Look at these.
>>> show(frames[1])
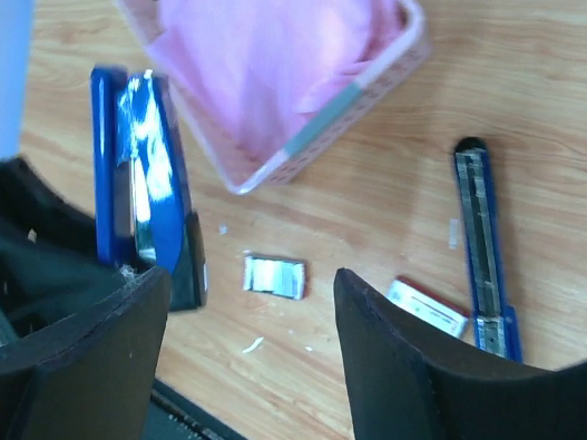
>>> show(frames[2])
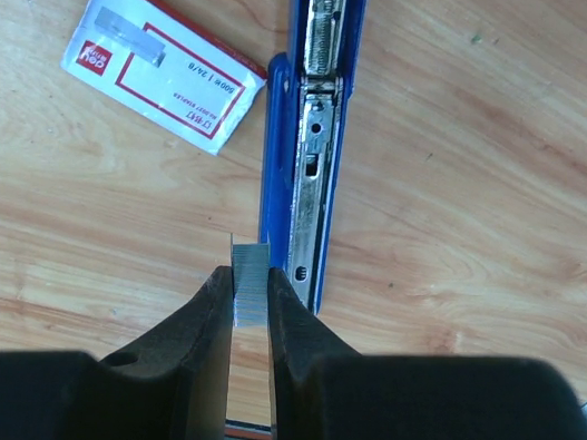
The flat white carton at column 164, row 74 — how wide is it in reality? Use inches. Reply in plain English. Edge to edge, the flat white carton at column 164, row 74 spans 1.6 inches.
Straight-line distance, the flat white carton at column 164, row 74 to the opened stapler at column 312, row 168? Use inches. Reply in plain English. As the crow flies, the flat white carton at column 164, row 74 to the opened stapler at column 312, row 168 is 2.7 inches.
